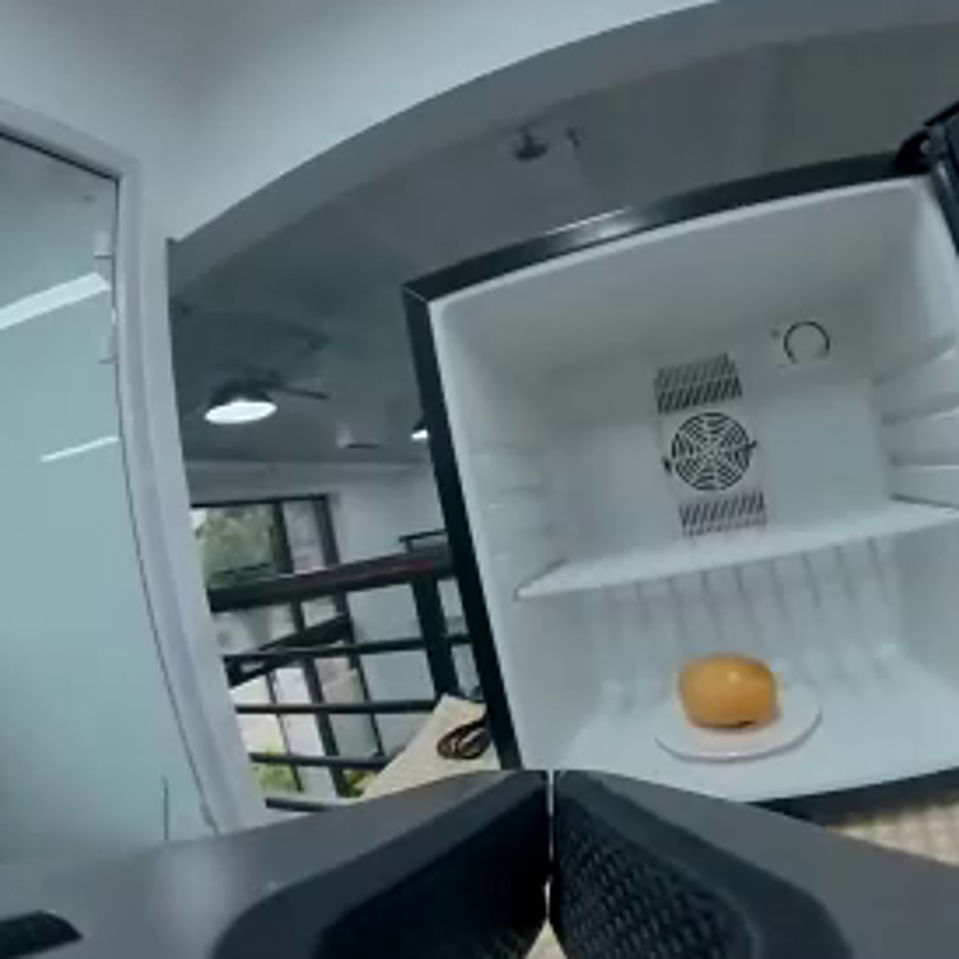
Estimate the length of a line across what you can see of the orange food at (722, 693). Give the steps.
True size ≈ 8.1 cm
Opposite edges: (680, 693), (775, 693)
Size in the image = 775 − 680 = 95 px
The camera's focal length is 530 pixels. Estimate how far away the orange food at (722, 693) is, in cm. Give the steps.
Depth = focal length × true size ÷ size in the image = 530 × 8.1 ÷ 95 = 45.2 cm
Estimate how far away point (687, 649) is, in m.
0.57
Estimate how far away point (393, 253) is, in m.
3.10
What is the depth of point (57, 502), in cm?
111.2
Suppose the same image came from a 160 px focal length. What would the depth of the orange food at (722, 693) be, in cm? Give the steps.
Depth = focal length × true size ÷ size in the image = 160 × 8.1 ÷ 95 = 13.6 cm
